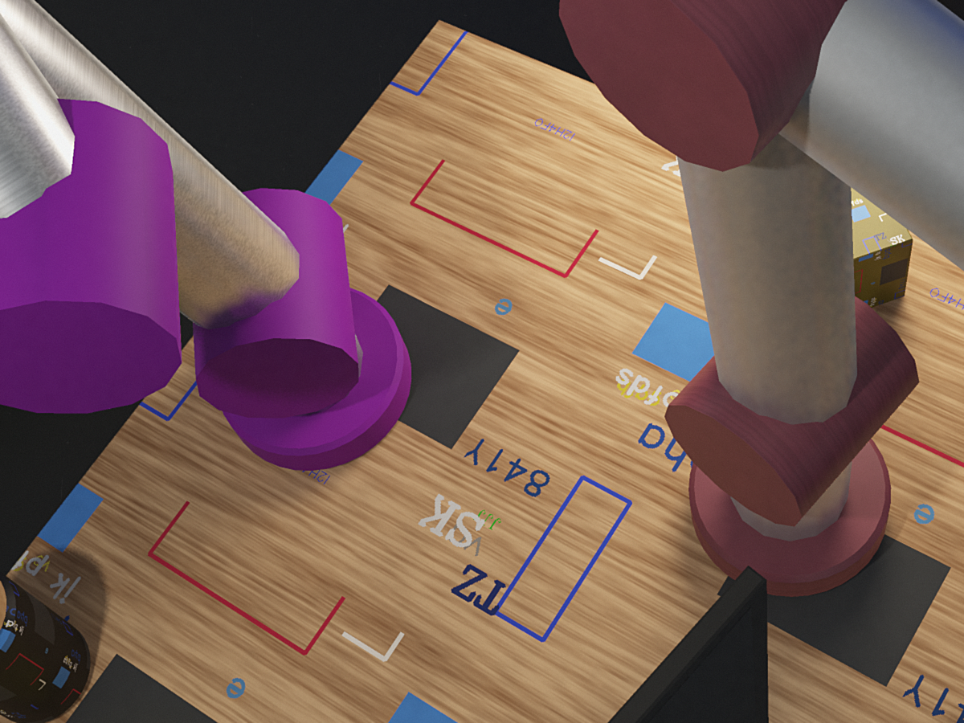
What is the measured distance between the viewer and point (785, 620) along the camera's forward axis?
984 millimetres

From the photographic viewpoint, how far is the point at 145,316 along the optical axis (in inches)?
27.36

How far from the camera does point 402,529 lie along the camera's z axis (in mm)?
1061

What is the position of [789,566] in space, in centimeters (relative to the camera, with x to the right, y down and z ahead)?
(19.9, 13.3, 96.4)

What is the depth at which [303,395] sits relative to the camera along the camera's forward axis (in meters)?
1.015

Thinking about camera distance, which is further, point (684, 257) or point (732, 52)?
point (684, 257)

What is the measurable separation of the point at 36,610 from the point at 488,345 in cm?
37.3

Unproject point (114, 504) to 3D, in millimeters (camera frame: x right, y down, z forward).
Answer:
(-274, 106, 1111)

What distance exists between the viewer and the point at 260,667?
40.60 inches

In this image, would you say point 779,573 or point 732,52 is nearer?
point 732,52

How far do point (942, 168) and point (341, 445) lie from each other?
0.584 metres

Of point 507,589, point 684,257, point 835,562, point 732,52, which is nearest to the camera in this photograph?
point 732,52

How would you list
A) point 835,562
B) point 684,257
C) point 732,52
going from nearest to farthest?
point 732,52 < point 835,562 < point 684,257

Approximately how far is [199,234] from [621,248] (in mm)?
374

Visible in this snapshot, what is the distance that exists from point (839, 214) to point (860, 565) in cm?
36.6

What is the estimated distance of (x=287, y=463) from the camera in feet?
3.562

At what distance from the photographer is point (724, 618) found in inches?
19.71

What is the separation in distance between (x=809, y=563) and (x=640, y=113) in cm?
44.5

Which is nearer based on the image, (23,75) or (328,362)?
(23,75)

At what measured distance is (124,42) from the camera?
2.536 metres

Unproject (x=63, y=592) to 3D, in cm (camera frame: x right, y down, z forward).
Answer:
(-30.5, 16.8, 108.4)

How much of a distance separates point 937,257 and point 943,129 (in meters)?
0.550

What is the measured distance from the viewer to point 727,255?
695 millimetres
